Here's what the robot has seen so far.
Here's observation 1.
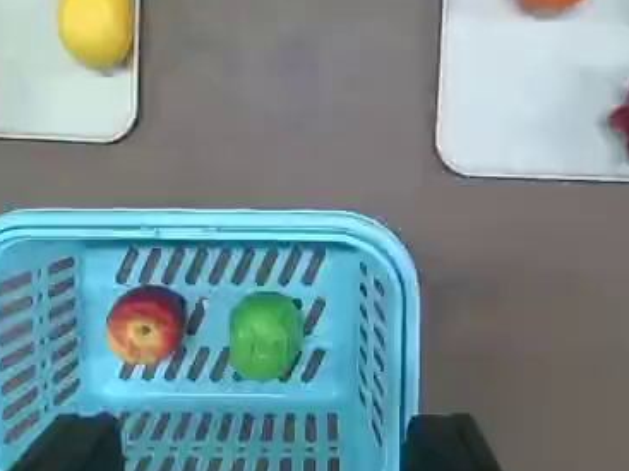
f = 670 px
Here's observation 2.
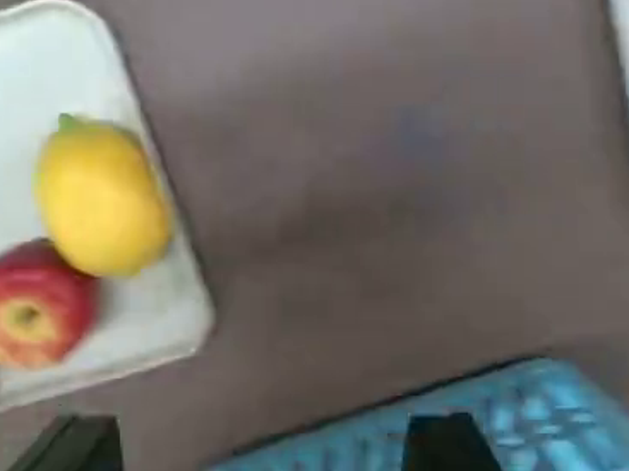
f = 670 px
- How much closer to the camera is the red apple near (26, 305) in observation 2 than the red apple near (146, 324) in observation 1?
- 0.220 m
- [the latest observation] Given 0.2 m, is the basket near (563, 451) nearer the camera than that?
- no
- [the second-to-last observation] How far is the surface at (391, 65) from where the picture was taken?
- 0.592 m
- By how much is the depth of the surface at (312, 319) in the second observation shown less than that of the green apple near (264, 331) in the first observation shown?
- 0.145 m
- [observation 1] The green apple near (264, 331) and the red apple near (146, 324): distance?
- 0.103 m
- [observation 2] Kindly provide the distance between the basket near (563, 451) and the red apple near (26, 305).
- 0.279 m
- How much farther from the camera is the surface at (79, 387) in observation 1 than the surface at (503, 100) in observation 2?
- 0.233 m
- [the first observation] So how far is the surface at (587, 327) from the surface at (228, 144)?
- 0.374 m
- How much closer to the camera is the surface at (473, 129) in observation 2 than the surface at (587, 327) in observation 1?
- 0.238 m
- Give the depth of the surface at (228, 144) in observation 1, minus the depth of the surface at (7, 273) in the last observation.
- 0.261 m
